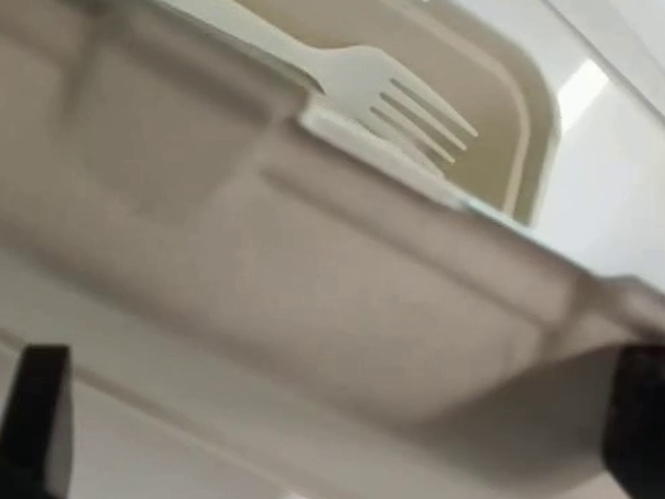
Not the pixel distance, the real one: how far is pixel [518, 355] from pixel [647, 68]? -> 36 cm
Estimate the camera's range to pixel [547, 382]. -> 17 cm
Tell me how far into the scene pixel [647, 68] sits, measured from the camera. -> 49 cm
Pixel [503, 400] — depth? -> 17 cm
Given 8 cm, is pixel [611, 364] nearer the camera than that? (Y/N) -> N
If I'm looking through this camera, how far away is pixel [518, 355]? -> 16 cm
How much distance separates the camera from pixel [476, 385]? -> 17 cm
How far is pixel [457, 297] to pixel [611, 364]? -> 3 cm
